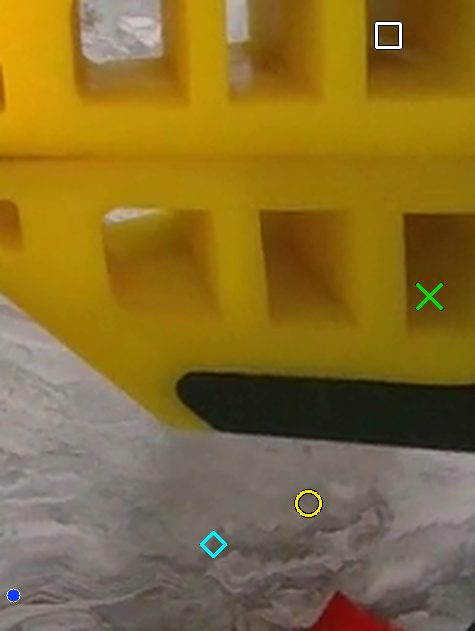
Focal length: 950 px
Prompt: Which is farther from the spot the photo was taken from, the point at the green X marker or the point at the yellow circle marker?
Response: point at the yellow circle marker

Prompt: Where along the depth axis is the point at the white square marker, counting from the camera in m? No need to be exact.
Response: 0.09

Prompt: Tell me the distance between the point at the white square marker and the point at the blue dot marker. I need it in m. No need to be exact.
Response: 0.39

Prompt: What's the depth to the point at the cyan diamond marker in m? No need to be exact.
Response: 0.47

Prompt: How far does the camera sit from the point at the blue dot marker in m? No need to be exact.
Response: 0.43

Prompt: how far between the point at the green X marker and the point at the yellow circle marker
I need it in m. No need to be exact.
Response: 0.41

